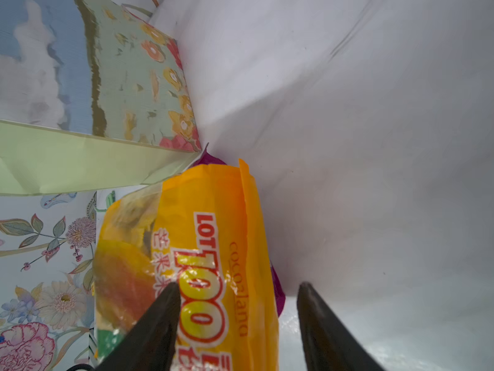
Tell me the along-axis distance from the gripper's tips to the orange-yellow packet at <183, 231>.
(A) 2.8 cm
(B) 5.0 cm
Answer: A
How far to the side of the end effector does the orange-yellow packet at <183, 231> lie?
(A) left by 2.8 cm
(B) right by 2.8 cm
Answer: A
